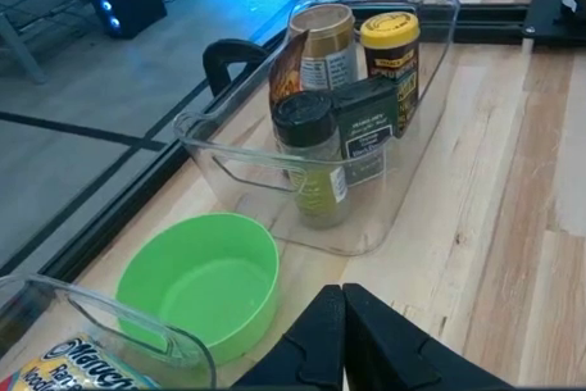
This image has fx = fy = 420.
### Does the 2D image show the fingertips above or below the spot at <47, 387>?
Above

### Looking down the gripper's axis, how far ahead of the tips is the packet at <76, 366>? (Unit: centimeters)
~8 cm

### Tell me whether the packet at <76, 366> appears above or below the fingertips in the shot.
Below

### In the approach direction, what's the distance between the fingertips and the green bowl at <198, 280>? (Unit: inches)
~8 in

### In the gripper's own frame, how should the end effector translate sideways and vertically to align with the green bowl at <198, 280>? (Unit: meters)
Left by 0.10 m and down by 0.10 m

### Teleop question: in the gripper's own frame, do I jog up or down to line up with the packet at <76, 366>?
Down

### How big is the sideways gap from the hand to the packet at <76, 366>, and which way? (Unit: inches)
Left by 5 in

